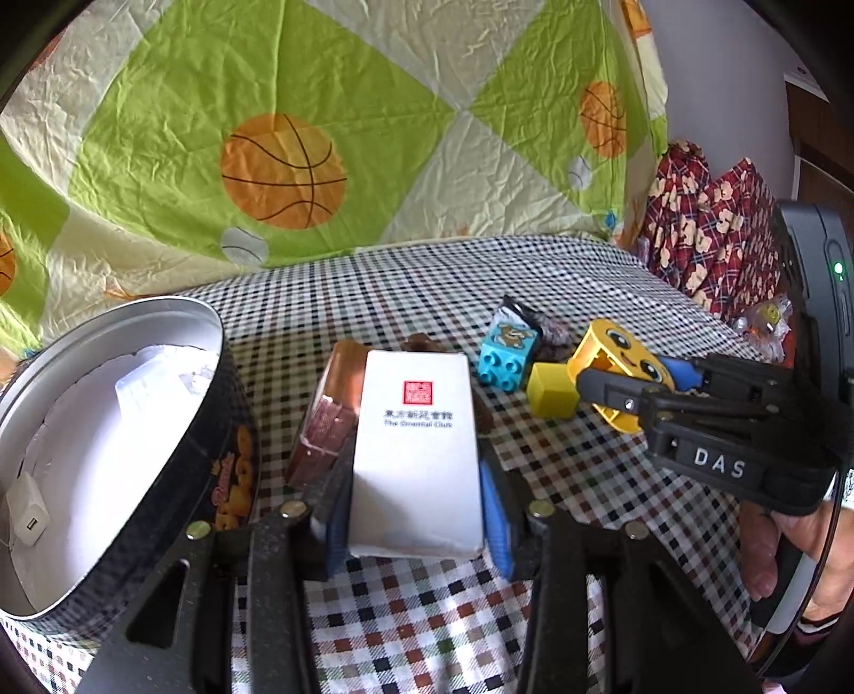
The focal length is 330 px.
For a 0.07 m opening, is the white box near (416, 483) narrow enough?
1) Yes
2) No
1)
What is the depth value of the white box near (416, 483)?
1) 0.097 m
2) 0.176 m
1)
